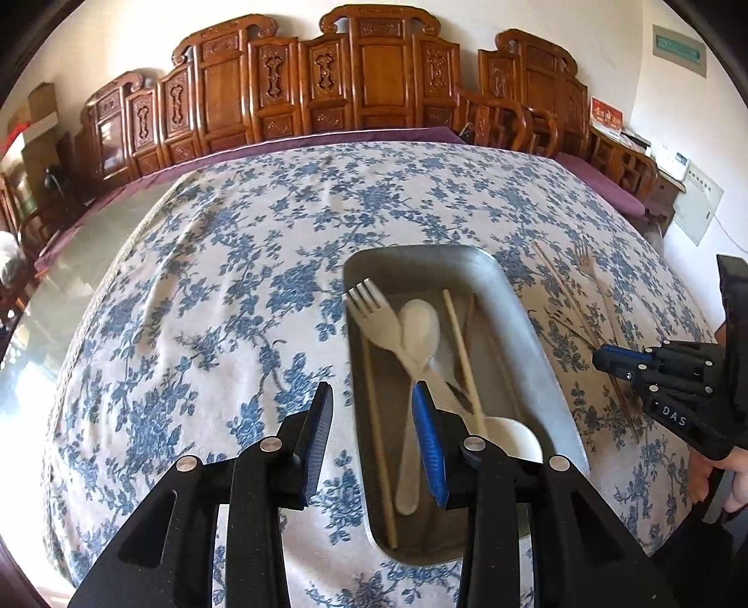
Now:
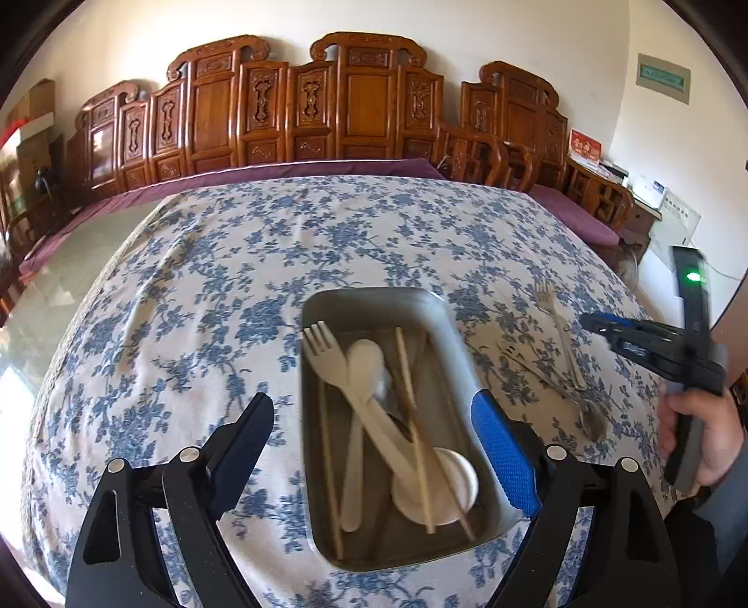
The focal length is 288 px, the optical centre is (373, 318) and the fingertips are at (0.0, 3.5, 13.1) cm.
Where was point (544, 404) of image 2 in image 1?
[593, 371]
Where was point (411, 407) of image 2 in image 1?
[467, 374]
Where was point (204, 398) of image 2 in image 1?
[234, 375]
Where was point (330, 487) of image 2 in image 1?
[381, 465]
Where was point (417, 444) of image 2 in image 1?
[478, 413]
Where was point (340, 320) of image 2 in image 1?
[384, 281]
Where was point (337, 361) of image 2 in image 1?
[389, 323]
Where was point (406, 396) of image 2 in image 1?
[461, 362]
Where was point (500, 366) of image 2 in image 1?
[550, 331]
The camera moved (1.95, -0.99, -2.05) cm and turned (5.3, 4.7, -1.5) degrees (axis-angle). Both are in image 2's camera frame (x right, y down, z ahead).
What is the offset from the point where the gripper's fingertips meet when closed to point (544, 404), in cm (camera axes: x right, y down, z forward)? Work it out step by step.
Match in image 1: (593, 371)
Lens distortion: too large to triangulate
Depth by eye: about 23.7 cm
Right of the camera: about 16.7 cm
Down from the camera: about 8.4 cm
From the fingertips = (right, down, depth) - fingertips = (16.7, 8.4, 23.7) - (0.0, 3.5, 13.1) = (16.7, 4.9, 10.6) cm
Would closing now pinch that exact spot? no
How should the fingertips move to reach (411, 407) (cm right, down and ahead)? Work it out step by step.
Match in image 1: (467, 374)
Lens distortion: too large to triangulate
Depth by eye: about 21.2 cm
Right of the camera: about 2.9 cm
Down from the camera: about 6.8 cm
From the fingertips = (right, down, depth) - fingertips = (2.9, 6.8, 21.2) - (0.0, 3.5, 13.1) = (2.9, 3.3, 8.1) cm
Would closing now pinch that exact spot? no
